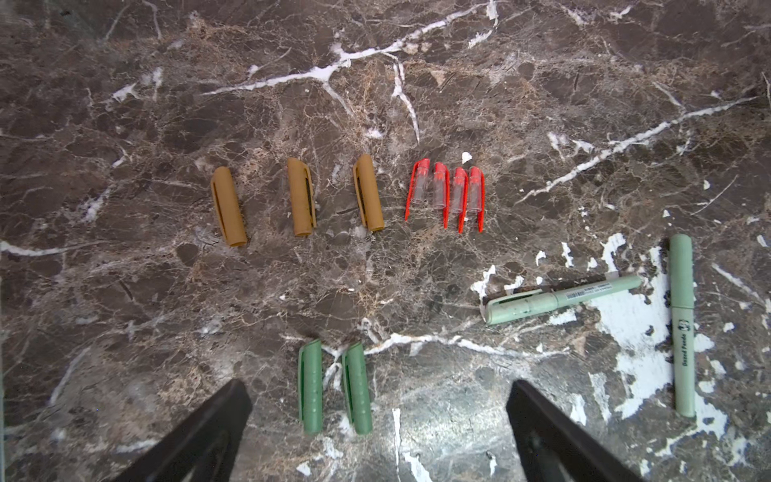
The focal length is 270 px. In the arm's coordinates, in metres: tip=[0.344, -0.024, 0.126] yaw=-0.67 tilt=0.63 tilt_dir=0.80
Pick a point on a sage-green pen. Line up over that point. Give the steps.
Sage-green pen: at (681, 246)
Spot straight below the gripper: (361, 336)
Gap right in the image ≈ 0.272 m
Gap up in the image ≈ 0.066 m
Image right, in the arm's axes = (cos(yaw), sin(yaw)) = (cos(-0.67), sin(-0.67)) = (0.784, -0.621)
Image up, in the arm's axes = (-sin(yaw), cos(yaw)) = (0.621, 0.784)
Move = gap right · image right + gap up · image up = 0.272 · (0.784, -0.621) + 0.066 · (0.621, 0.784) = (0.254, -0.117) m
New position = tip + move = (0.344, -0.024) + (0.254, -0.117) = (0.598, -0.141) m
Distance to move = √(0.254² + (-0.117)²) = 0.280 m
Already lined up (within 0.02 m)? 0.280 ≥ 0.02, so no
